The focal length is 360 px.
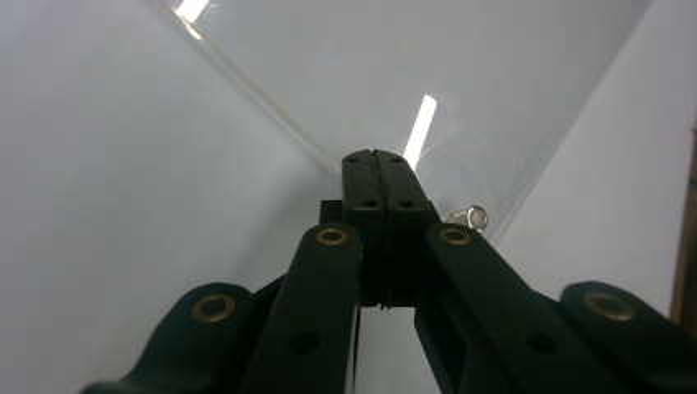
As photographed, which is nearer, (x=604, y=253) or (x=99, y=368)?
(x=99, y=368)

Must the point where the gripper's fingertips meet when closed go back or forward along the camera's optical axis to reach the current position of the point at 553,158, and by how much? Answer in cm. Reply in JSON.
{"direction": "forward", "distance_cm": 3.1}

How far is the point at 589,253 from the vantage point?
0.440 ft

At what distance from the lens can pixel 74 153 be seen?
89 mm

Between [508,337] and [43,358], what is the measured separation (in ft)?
0.316

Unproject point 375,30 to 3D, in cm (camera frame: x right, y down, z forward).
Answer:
(0.9, -5.9, 12.6)

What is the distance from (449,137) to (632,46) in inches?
4.71

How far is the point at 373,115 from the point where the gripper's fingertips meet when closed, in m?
0.025

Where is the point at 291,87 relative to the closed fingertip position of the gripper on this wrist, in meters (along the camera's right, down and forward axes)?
(-0.022, -0.029, 0.003)

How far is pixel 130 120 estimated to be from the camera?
9.5 centimetres

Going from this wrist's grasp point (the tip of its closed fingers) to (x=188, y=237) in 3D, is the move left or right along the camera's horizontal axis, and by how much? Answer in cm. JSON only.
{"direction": "left", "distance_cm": 4.7}

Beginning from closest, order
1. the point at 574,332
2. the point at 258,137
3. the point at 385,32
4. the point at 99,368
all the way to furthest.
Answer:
the point at 574,332 → the point at 99,368 → the point at 258,137 → the point at 385,32

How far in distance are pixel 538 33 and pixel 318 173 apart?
0.387 ft

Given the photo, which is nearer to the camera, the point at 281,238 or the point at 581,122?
the point at 281,238

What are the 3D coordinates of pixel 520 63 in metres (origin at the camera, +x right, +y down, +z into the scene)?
(0.070, -0.055, 0.144)

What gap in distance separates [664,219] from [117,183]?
0.203 metres

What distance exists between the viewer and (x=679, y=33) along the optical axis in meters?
0.183

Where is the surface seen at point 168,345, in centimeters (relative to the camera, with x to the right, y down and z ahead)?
(-2.5, 2.1, 5.0)

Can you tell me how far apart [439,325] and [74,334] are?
82 millimetres

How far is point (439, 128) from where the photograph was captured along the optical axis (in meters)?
0.125

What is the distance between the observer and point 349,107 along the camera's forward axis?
116 millimetres

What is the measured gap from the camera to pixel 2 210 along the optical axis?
0.270 ft

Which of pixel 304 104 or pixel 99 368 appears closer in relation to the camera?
pixel 99 368

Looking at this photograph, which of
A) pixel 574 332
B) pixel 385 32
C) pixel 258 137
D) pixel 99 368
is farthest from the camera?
pixel 385 32

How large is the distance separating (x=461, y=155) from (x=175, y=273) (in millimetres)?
97

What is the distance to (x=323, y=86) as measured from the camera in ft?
0.376

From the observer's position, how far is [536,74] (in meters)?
0.146
